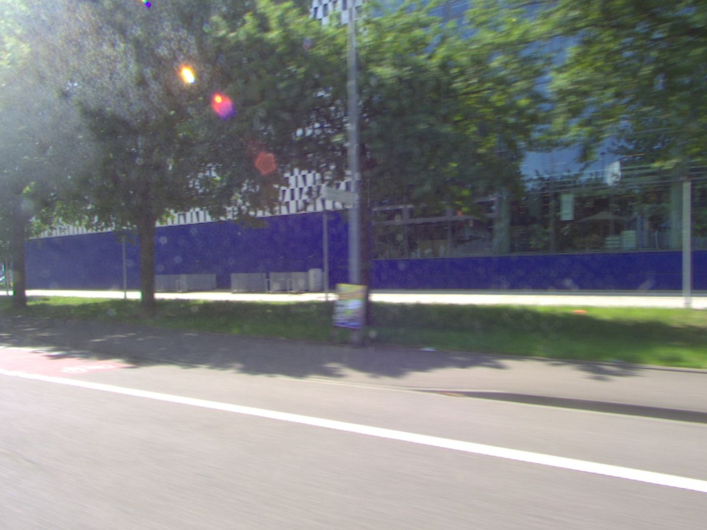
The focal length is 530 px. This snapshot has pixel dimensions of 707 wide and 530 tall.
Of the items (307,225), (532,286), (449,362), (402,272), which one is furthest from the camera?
(307,225)

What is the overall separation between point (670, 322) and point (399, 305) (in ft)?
31.4

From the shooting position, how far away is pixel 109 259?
45.8 metres

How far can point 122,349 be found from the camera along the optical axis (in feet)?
39.6

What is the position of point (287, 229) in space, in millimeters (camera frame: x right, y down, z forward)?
(-4327, -2264, 35050)

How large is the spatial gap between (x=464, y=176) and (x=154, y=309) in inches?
555

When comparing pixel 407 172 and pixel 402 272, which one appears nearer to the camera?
pixel 407 172

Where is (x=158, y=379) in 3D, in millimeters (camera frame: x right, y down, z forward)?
(-3134, 1782, 8520)

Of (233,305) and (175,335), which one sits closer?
(175,335)

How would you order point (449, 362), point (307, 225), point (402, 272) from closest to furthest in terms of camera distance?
point (449, 362)
point (402, 272)
point (307, 225)

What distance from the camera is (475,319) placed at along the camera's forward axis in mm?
16505

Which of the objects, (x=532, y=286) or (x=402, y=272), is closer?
(x=532, y=286)

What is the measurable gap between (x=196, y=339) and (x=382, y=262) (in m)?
18.9

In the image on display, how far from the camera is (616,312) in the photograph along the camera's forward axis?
54.9 feet

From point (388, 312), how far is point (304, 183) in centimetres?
1731

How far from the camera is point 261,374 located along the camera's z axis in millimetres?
9107

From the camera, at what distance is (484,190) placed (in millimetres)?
11321

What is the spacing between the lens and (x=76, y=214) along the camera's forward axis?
32.1m

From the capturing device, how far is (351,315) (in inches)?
436

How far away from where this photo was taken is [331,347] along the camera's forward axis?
11.1 metres

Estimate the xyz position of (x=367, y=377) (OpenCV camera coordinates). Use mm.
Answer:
(221, 1723, 8388)

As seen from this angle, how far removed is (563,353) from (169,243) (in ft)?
122

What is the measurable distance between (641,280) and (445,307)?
10.7 m
